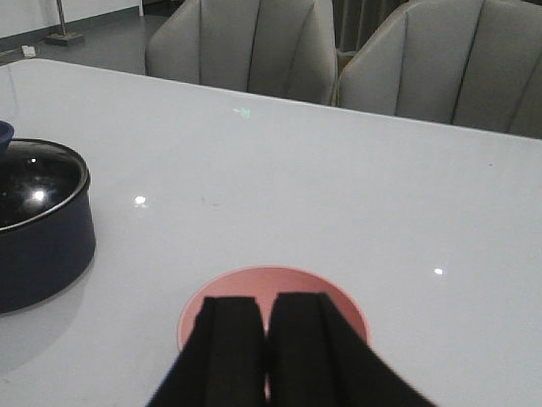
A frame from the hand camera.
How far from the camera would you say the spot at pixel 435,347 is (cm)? 41.4 centimetres.
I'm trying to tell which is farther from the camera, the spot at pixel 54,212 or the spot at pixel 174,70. The spot at pixel 174,70.
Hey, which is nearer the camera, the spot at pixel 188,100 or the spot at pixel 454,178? The spot at pixel 454,178.
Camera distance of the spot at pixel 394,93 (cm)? 110.2 centimetres.
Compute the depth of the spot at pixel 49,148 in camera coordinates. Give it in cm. 49.4 centimetres.
